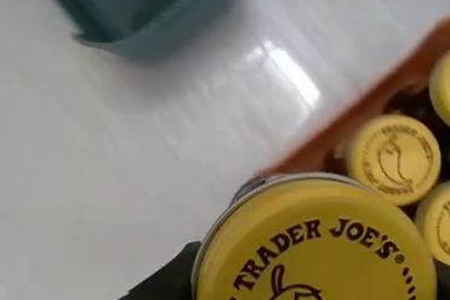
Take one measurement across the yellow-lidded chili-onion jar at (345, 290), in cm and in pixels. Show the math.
True span ≈ 4.9 cm
Edge pixels: (194, 290), (434, 290)
Apparent span = 434 − 194 = 240 px
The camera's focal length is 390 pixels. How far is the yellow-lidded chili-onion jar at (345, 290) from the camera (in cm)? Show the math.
Distance = focal length × true span ÷ apparent span = 390 × 4.9 ÷ 240 = 8.0 cm
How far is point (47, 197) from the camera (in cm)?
32.7
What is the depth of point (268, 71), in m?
0.325
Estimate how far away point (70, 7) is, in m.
0.283
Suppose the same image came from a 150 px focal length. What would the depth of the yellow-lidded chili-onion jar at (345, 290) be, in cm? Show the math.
Distance = focal length × true span ÷ apparent span = 150 × 4.9 ÷ 240 = 3.1 cm
